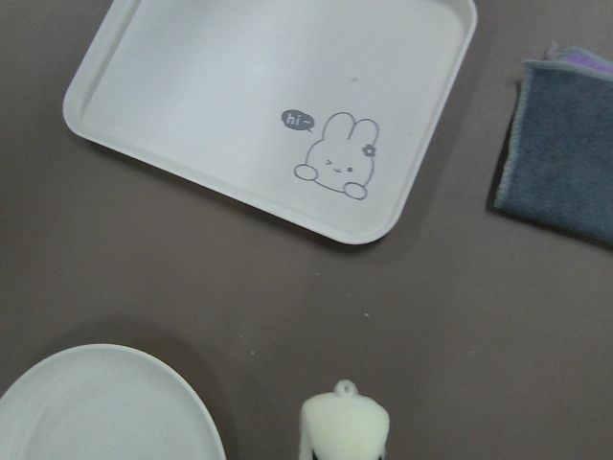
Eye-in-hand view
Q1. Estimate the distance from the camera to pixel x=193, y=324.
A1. Roughly 338 mm from the viewpoint.

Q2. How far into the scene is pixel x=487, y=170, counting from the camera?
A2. Roughly 320 mm.

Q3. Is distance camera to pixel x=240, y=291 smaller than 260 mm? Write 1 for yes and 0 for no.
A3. 0

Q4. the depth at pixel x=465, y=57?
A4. 340 mm, roughly.

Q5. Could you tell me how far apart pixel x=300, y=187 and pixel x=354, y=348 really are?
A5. 126 mm or so.

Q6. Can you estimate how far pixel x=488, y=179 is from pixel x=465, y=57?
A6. That's roughly 99 mm.

